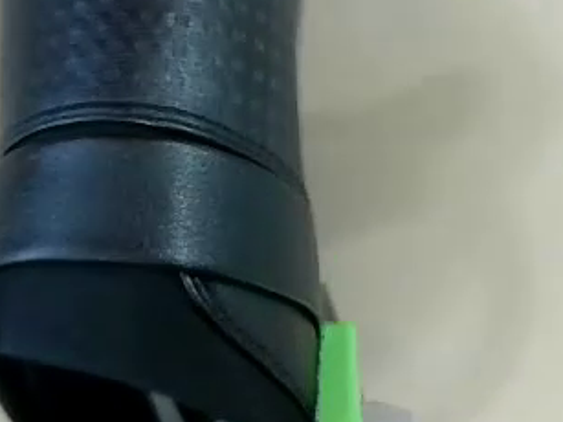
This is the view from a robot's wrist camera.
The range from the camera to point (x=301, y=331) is 4.9 in.
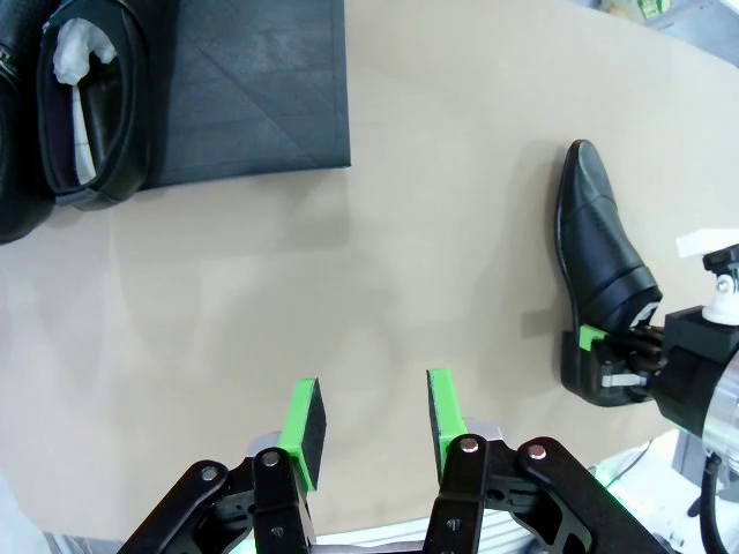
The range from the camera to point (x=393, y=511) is 16.9 in.
